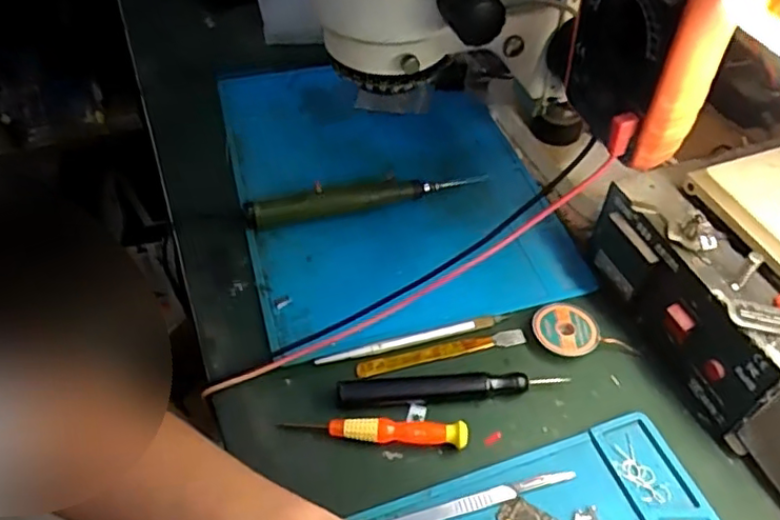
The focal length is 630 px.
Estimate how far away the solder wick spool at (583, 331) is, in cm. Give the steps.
Edge pixels: (532, 318), (638, 354)
Real span across the view ≈ 7.9 cm
Apparent span = sqrt((638 - 532)^2 + (354 - 318)^2) = 112 px
Distance from the camera = focal length * real span / apparent span = 630 * 7.9 / 112 = 44.4 cm
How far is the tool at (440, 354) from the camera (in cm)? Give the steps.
Edge pixels: (355, 371), (524, 334)
Real span across the view ≈ 12.1 cm
Apparent span = sqrt((524 - 355)^2 + (371 - 334)^2) = 173 px
Distance from the camera = focal length * real span / apparent span = 630 * 12.1 / 173 = 44.1 cm
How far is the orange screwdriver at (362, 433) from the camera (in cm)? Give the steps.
Edge pixels: (278, 426), (469, 432)
Real span across the view ≈ 11.9 cm
Apparent span = sqrt((469 - 278)^2 + (432 - 426)^2) = 191 px
Distance from the camera = focal length * real span / apparent span = 630 * 11.9 / 191 = 39.3 cm
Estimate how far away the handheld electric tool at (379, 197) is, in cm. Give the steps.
Edge pixels: (246, 220), (487, 176)
Real span across the view ≈ 20.3 cm
Apparent span = sqrt((487 - 246)^2 + (220 - 176)^2) = 245 px
Distance from the camera = focal length * real span / apparent span = 630 * 20.3 / 245 = 52.2 cm
